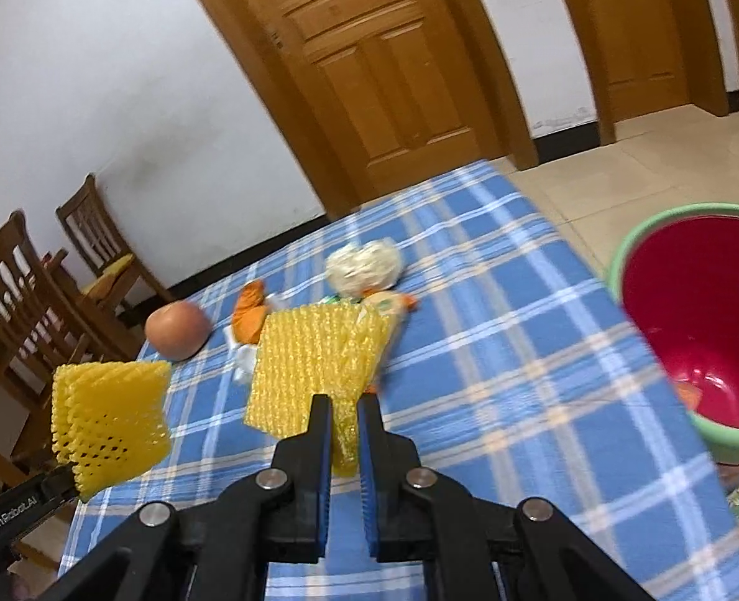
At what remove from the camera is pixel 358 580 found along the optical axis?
0.165m

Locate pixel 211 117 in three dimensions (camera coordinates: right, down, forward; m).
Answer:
(-0.656, -0.785, 1.388)

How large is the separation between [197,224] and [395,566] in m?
1.849

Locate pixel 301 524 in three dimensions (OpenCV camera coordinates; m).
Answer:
(-0.013, 0.045, 0.067)

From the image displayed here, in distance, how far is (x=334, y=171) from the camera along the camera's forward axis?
170.5 centimetres

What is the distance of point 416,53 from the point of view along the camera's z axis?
142.5cm

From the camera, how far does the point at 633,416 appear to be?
0.167 meters

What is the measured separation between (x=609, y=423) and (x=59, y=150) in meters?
2.276

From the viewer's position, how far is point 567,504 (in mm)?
152

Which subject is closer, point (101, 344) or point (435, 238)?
point (435, 238)

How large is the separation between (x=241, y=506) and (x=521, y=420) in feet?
0.588

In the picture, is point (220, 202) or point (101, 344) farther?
point (220, 202)

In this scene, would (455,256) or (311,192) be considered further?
(311,192)

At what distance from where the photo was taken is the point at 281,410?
142mm

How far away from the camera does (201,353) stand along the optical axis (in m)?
0.410

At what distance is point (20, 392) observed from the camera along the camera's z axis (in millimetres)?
658

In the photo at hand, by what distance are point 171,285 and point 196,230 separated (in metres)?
0.428

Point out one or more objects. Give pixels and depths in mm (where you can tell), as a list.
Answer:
- blue plaid table [496, 349]: 246 mm
- red bin [726, 324]
- flattened net [316, 368]
